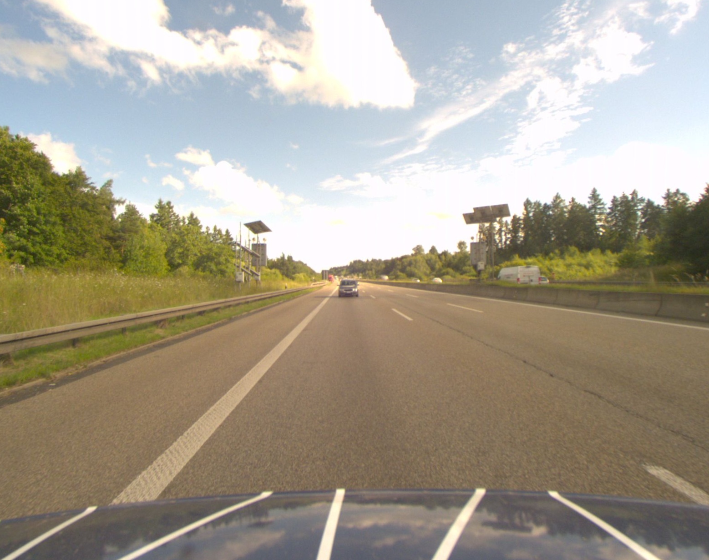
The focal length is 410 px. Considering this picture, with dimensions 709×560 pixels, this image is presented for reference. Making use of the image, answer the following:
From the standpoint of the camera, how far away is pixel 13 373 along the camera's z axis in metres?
7.00

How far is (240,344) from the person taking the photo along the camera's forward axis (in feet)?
36.0

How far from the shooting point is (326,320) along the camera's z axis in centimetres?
1717

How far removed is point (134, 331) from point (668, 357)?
13.2 metres

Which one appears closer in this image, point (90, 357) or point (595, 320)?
point (90, 357)

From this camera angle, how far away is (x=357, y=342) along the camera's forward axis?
10.9m

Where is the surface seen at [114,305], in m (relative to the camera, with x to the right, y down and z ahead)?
(-9.55, 1.00, 16.14)

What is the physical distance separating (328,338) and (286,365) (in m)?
3.71

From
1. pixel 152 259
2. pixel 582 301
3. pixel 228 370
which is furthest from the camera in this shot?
pixel 152 259

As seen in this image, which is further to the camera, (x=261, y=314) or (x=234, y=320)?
(x=261, y=314)

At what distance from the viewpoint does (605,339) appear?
34.9 ft

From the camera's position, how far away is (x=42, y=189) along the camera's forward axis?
49258 mm

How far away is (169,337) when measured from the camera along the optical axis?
11.9m

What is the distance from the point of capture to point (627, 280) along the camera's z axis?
4310 cm

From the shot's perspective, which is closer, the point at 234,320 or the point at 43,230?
the point at 234,320

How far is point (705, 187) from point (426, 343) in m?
42.6

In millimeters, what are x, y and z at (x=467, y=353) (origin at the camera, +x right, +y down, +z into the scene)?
(2419, 1589, 9050)

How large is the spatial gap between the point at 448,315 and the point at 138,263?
7091cm

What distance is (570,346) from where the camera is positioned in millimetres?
9708

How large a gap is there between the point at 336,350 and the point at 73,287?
13.2m

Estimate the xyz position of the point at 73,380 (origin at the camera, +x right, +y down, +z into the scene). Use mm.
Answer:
(-5054, 1799, 7236)

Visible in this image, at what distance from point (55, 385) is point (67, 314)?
7.02m

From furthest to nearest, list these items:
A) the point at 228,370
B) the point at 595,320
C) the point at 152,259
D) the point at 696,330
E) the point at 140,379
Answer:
1. the point at 152,259
2. the point at 595,320
3. the point at 696,330
4. the point at 228,370
5. the point at 140,379
